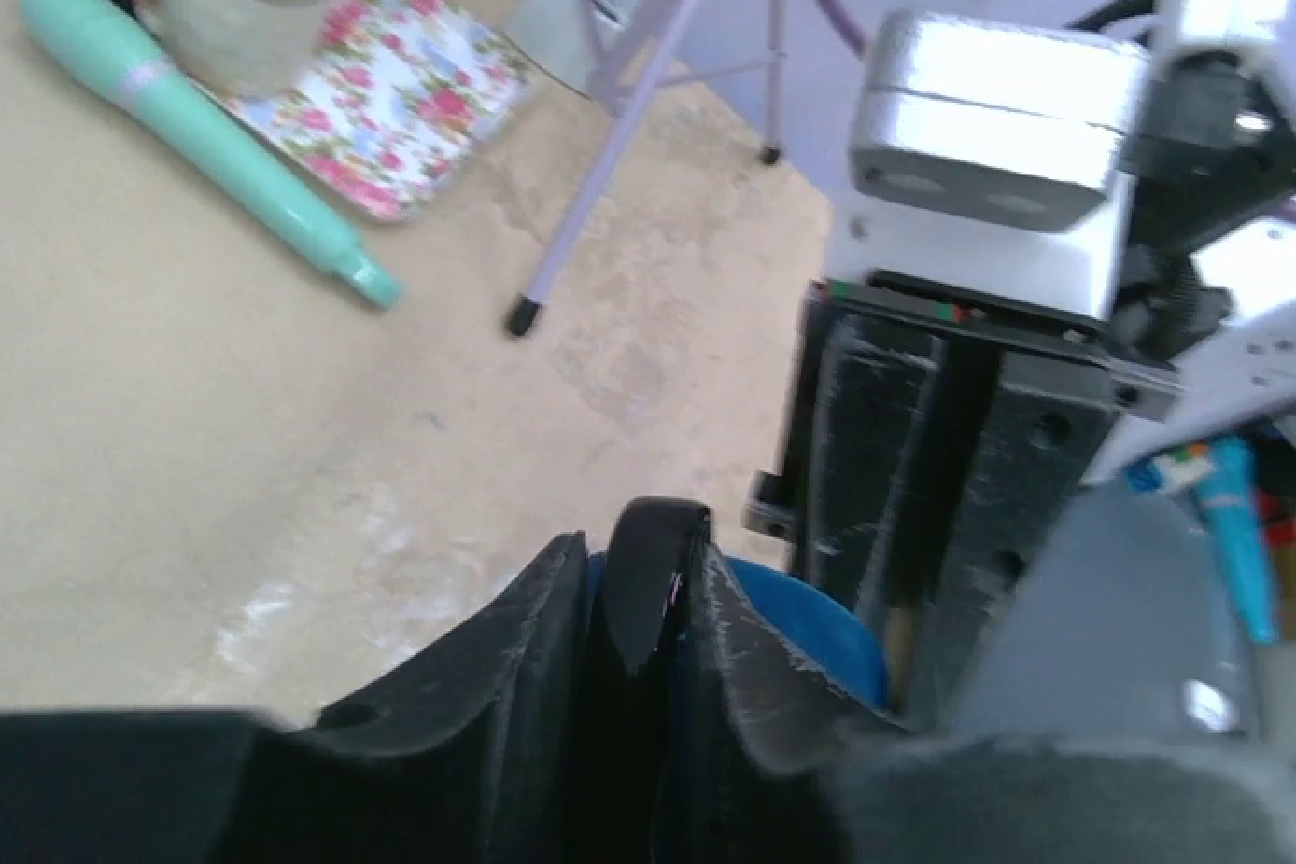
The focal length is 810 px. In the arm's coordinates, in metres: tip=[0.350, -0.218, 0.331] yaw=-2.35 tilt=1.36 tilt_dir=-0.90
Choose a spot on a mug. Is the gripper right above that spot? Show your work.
Mug: pixel (238, 15)
Going straight down, the gripper lands at: (634, 554)
Error right in the picture ≈ -0.128 m
Error up in the picture ≈ 0.350 m
Picture right, in the arm's axes = (cos(yaw), sin(yaw)) = (cos(-2.35), sin(-2.35)) = (-0.703, -0.711)
Picture up, in the arm's axes = (-sin(yaw), cos(yaw)) = (0.711, -0.703)
Move = error right × picture right + error up × picture up = -0.128 × (-0.703, -0.711) + 0.350 × (0.711, -0.703) = (0.339, -0.155) m
Goal = tip + move = (0.350, -0.218) + (0.339, -0.155) = (0.689, -0.373) m
Distance to move = √(0.339² + (-0.155)²) = 0.373 m
Lined up (within 0.02 m)? 0.373 ≥ 0.02, so no
